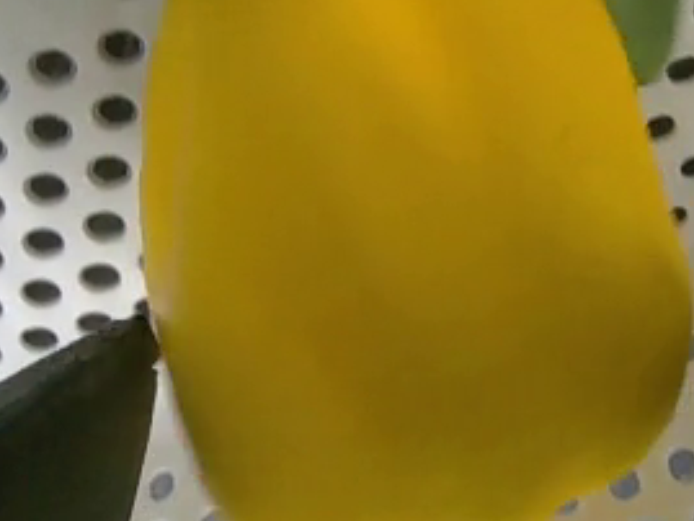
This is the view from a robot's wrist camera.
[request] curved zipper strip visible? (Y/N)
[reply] N.
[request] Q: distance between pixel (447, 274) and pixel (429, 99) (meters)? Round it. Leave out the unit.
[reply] 0.02
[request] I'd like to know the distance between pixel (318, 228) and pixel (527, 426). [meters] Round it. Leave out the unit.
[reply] 0.04
